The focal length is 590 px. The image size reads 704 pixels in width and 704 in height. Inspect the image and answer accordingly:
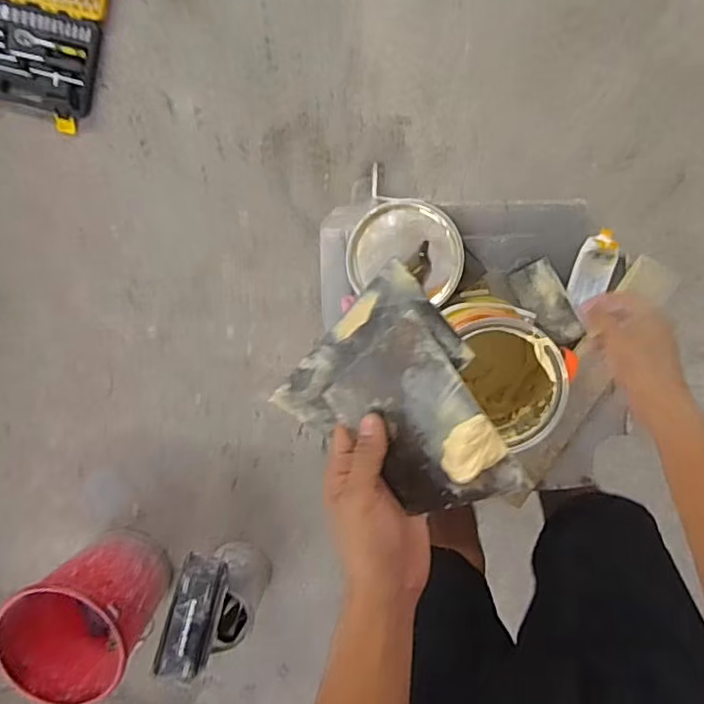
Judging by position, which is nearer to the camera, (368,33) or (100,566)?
(368,33)

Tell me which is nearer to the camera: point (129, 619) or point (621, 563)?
point (621, 563)

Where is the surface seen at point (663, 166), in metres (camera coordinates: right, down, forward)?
(0.628, -0.374, 1.089)

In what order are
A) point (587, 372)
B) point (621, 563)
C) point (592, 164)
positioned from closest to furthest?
point (621, 563)
point (587, 372)
point (592, 164)

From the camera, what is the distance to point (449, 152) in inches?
45.79

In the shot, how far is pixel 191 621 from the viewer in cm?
127.5

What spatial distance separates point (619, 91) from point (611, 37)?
0.106 meters

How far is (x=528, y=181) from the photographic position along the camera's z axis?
1125mm

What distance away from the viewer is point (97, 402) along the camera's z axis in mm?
1439

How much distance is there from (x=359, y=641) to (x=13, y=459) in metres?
1.376

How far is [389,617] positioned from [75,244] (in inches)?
47.83

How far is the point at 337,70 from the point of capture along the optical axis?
1163mm

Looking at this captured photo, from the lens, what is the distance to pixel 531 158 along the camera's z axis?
1118 millimetres

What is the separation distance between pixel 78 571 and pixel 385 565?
43.85 inches

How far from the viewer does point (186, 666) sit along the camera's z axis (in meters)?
1.294

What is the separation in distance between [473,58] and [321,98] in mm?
322

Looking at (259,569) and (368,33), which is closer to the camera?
(368,33)

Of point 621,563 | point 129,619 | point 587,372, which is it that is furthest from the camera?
point 129,619

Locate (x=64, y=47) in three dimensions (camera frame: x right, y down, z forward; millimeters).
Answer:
(-590, -636, 1230)

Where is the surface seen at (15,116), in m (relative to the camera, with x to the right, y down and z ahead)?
(-0.707, -0.508, 1.288)

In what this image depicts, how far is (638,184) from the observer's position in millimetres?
1104

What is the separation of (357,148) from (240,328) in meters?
0.474

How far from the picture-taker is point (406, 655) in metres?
0.408
